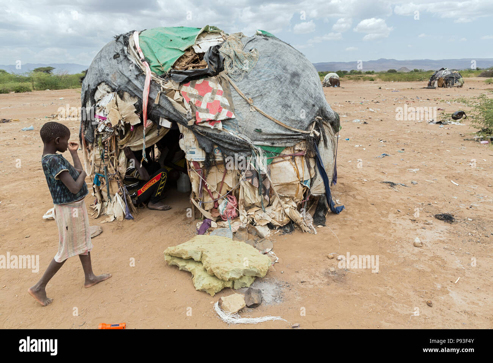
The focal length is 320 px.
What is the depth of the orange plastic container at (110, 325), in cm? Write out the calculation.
Opposite edges: (98, 326), (125, 325)
True span ≈ 25.3 cm
Span in pixels = √((125 − 98)² + (326 − 325)²) = 27 px
Depth = focal length × true span / span in pixels = 320 × 25.3 / 27 = 299.9 cm
